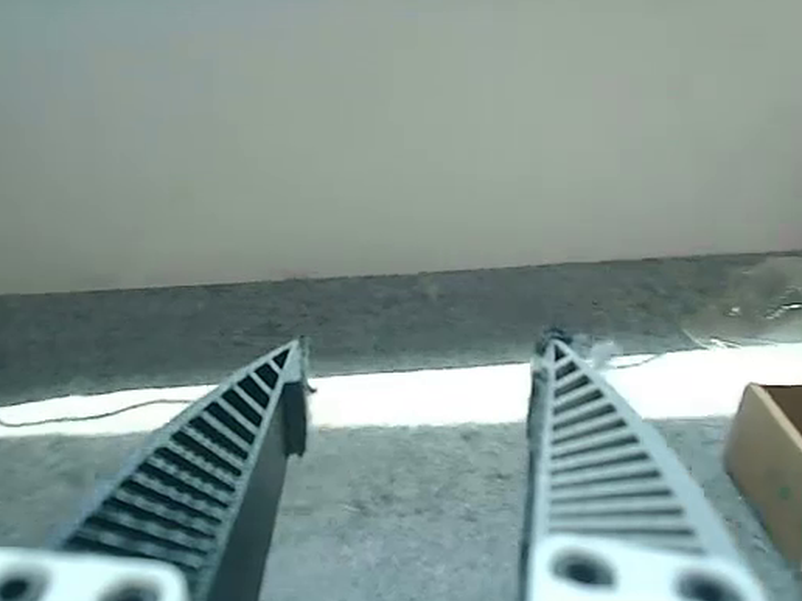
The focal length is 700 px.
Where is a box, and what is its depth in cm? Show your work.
Position in the image: (793, 462)
Edges: (782, 385), (782, 553)
Apparent size = 553 - 385 = 168 px
Real size ≈ 7.4 cm
Depth = focal length * real size / apparent size = 700 * 7.4 / 168 = 30.8 cm
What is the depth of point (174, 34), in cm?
43.7
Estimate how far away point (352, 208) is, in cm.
50.1
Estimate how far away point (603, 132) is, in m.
0.497
